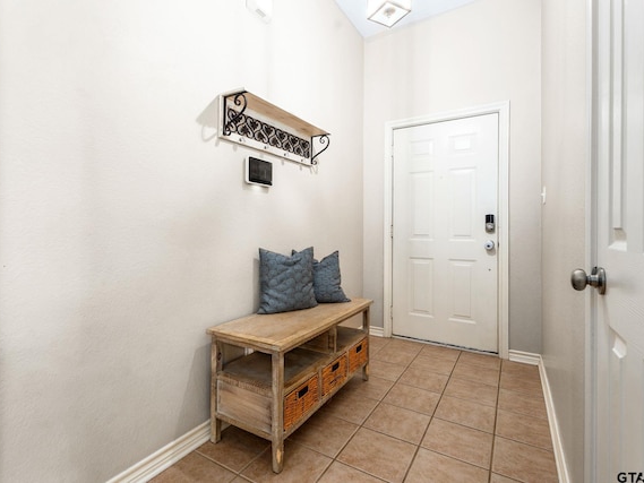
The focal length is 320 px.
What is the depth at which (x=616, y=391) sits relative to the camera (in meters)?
0.73

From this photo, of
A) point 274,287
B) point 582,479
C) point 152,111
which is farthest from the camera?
point 274,287

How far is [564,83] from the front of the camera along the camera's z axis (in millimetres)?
1378

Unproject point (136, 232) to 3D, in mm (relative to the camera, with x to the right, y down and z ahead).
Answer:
(-782, -38, 1301)

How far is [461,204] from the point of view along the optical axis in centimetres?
291

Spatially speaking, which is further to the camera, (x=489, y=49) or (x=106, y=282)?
(x=489, y=49)

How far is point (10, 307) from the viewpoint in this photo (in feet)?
3.15

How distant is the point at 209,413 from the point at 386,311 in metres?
2.01

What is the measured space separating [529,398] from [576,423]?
1.14 m

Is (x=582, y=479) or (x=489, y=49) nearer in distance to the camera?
(x=582, y=479)

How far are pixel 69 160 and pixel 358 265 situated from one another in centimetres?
257

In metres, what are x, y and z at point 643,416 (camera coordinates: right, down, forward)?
(0.56, 0.31, 0.58)

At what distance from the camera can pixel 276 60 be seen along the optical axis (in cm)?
212

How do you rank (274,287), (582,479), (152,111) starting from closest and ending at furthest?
(582,479), (152,111), (274,287)

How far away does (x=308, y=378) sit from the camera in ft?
5.26

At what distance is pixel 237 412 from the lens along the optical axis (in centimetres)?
149

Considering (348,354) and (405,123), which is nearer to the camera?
(348,354)

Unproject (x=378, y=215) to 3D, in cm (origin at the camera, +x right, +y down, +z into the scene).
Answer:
(58, -27, 330)

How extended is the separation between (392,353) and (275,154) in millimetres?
1959

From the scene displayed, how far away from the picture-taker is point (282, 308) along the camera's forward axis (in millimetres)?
1877

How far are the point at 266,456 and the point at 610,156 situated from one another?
1.72 m

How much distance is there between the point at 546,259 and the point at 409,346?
1.34m

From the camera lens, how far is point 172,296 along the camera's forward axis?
1.44 metres
